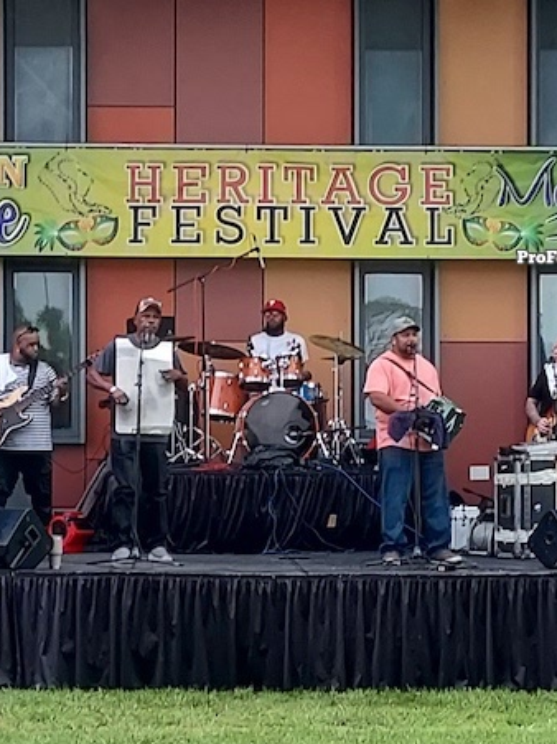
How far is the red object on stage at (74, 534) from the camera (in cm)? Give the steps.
Edge pixels: (49, 531), (93, 531)
Real span ≈ 30.1 cm
Span in the image = 93 - 49 = 44 px
Focal length ≈ 1890 px
Distance from the camera = focal length · real span / span in the image = 1890 · 30.1 / 44 = 1292.9 cm
